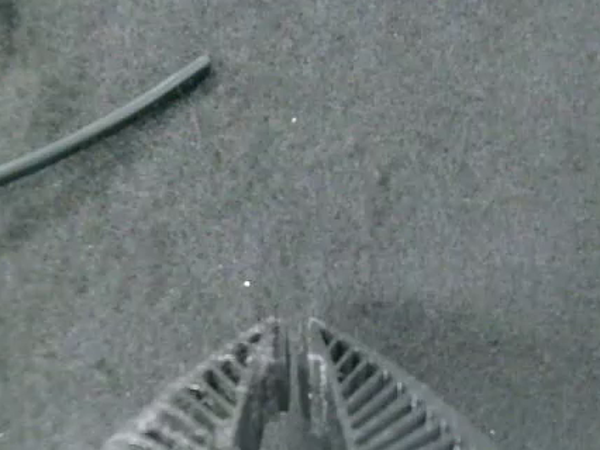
Prompt: How far back from the lens is point column 151, row 163 (inches)? Digits only.
Response: 5.7

Prompt: How far back from the lens is point column 334, row 166 (inches)? Digits only.
Response: 5.6

Prompt: How far back from the lens is point column 306, row 23 (inches)? Digits only.
Response: 5.8

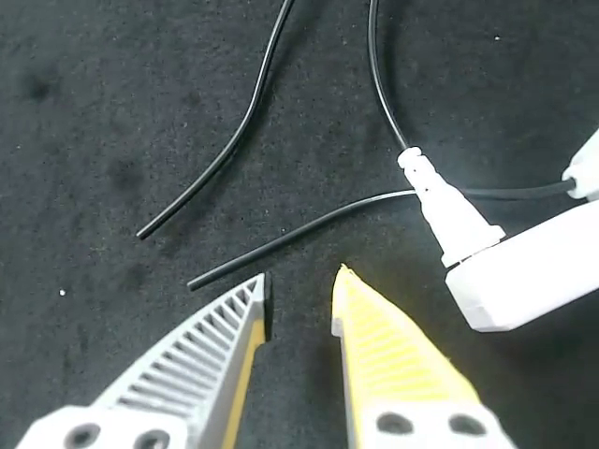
Prompt: How far back from the lens is point column 64, row 318 (inches)? Digits only.
Response: 6.4

Prompt: How far back from the lens is point column 441, row 286 (inches)? Digits only.
Response: 5.7

Prompt: How far back from the lens is point column 372, row 328 (inches)? Digits only.
Response: 4.2

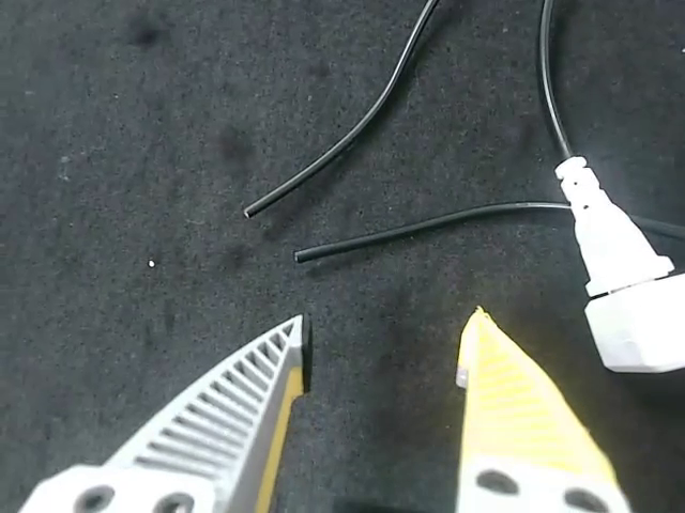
Prompt: How far back from the lens is point column 385, row 49 (inches)? Digits only.
Response: 6.9

Prompt: How far back from the lens is point column 532, row 187 (inches)? Digits only.
Response: 6.2

Prompt: How far back from the lens is point column 670, row 31 (inches)? Digits only.
Response: 6.4

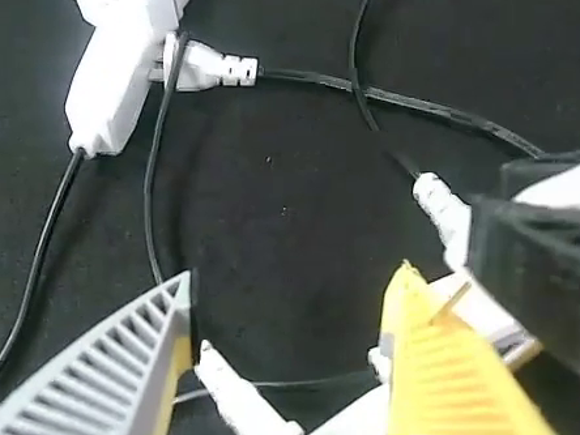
Prompt: How far back from the lens is point column 140, row 426 (inches)? Digits only.
Response: 3.5

Prompt: How far back from the lens is point column 259, row 237 (inches)? Digits only.
Response: 8.4

Prompt: How far back from the lens is point column 468, row 337 (inches)? Digits only.
Response: 4.2

